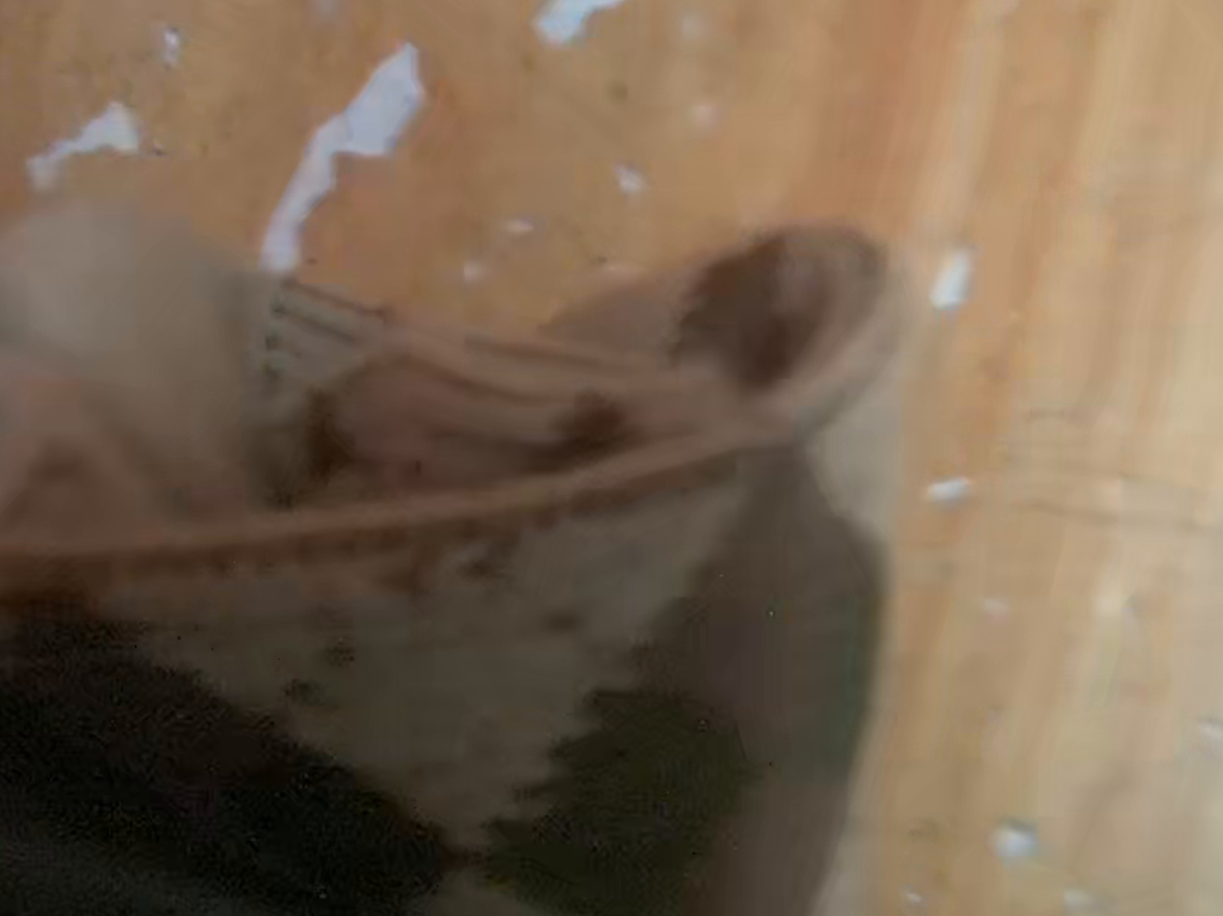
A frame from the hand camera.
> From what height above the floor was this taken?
around 0.098m
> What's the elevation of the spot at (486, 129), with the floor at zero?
around 0.000m
